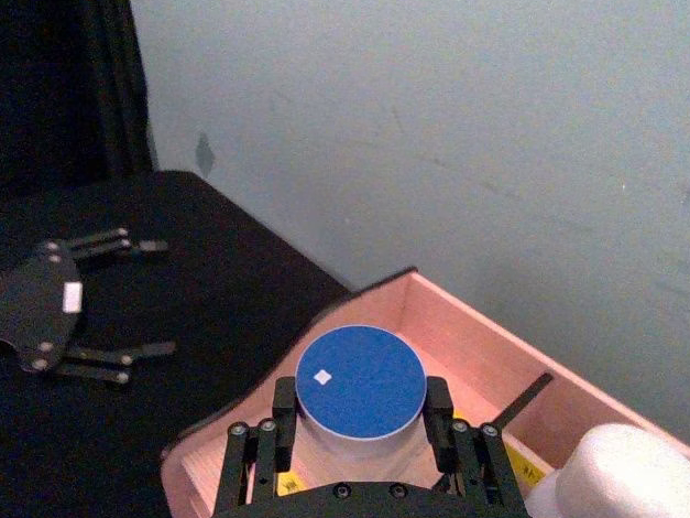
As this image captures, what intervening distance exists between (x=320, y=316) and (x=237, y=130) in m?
0.423

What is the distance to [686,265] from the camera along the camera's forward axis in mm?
258

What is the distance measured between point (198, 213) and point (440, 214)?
1.274 ft

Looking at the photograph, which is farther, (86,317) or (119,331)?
(119,331)

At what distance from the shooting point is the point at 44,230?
0.559 meters

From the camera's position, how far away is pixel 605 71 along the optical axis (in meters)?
0.255

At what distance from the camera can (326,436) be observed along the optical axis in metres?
0.145

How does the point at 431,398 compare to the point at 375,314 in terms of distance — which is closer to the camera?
the point at 431,398

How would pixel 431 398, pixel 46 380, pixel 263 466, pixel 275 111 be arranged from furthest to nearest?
1. pixel 275 111
2. pixel 46 380
3. pixel 431 398
4. pixel 263 466

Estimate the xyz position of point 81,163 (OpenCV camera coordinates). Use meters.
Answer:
(-0.493, -0.179, 0.800)

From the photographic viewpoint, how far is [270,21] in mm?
468

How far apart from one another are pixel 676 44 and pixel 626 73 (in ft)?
0.080

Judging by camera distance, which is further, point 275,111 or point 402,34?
point 275,111

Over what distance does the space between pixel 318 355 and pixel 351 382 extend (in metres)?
0.016

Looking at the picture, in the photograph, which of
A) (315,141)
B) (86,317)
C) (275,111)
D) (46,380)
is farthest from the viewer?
(275,111)

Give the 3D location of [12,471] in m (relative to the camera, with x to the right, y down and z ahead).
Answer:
(-0.232, 0.148, 0.298)

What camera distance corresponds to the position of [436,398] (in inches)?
5.85

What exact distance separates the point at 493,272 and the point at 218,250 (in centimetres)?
34.4

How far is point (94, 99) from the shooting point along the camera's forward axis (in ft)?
2.498

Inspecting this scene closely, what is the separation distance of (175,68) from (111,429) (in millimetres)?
561

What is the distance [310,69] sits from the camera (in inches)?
17.57

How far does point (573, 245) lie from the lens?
11.95 inches

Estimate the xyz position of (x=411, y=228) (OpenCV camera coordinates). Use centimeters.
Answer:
(6.3, -2.9, 41.4)
